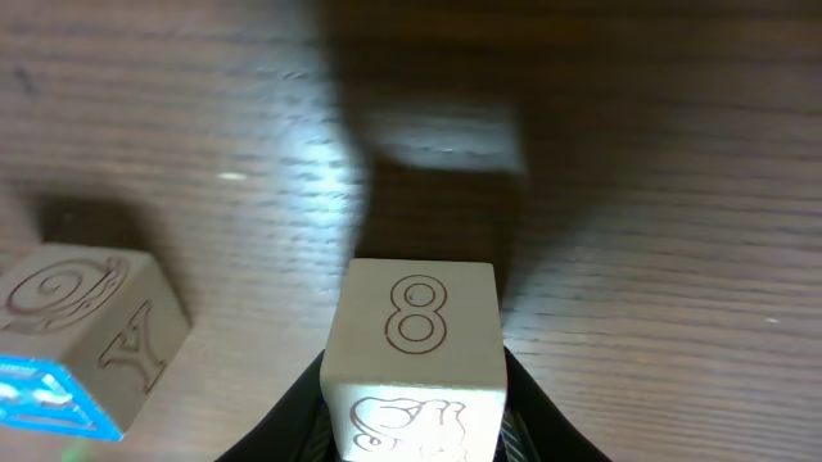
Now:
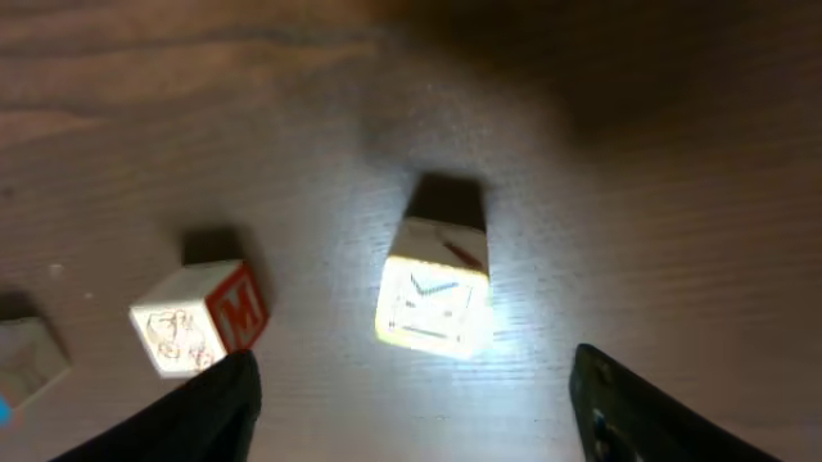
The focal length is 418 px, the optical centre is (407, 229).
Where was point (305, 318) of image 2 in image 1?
[700, 354]
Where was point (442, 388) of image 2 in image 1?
out of view
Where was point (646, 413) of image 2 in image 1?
on the gripper
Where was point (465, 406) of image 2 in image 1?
out of view
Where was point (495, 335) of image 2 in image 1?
out of view
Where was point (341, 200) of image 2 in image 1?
out of view
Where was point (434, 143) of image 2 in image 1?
out of view
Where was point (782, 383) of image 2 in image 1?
out of view
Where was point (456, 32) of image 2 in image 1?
out of view
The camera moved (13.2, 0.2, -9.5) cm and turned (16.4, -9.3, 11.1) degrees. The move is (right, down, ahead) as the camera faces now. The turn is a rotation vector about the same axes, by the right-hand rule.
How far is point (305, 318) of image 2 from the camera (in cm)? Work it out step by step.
Same point in image 1: (700, 354)
Lens distortion: small
Corrected for the turn = (700, 354) rotated by (-16.4, 9.3, -11.1) degrees = (906, 445)
Shift in x = 906 - 305 = 601 px
Pixels from centre = 906 - 407 = 499 px
Depth = (focal length × move right - pixels from centre × move ahead) / shift = (418 × 13.2 - 499 × (-9.5)) / 601 = (5517.6 - (-4740.5)) / 601 = 10258.1 / 601 = 17.1 cm
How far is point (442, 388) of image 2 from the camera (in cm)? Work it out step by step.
Same point in image 1: out of view, so can't triangulate
Depth by eye ≈ 17.3 cm
